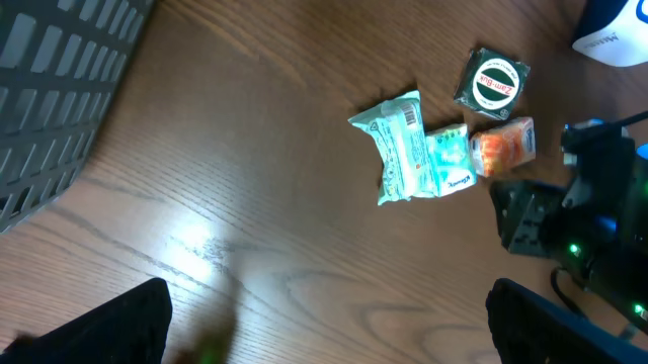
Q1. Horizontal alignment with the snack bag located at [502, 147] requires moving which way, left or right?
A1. Right.

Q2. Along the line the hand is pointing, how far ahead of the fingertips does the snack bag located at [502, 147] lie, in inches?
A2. 10.7 in.

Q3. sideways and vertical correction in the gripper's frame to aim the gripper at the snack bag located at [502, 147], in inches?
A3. 7.7 in right; 2.0 in down.

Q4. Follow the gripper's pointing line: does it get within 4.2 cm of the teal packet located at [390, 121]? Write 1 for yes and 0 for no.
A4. 0

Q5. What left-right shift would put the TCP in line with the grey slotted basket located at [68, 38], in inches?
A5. 6.2 in left.

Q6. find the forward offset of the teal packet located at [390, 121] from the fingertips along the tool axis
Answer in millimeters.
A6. 267 mm.

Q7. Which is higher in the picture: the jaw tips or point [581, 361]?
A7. The jaw tips.

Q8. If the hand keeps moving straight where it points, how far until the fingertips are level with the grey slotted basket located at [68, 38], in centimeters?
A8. 14.7 cm.

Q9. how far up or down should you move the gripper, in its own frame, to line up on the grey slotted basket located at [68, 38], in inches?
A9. 2.5 in up.

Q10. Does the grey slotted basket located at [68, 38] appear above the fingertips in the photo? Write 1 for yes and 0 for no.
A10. 1.

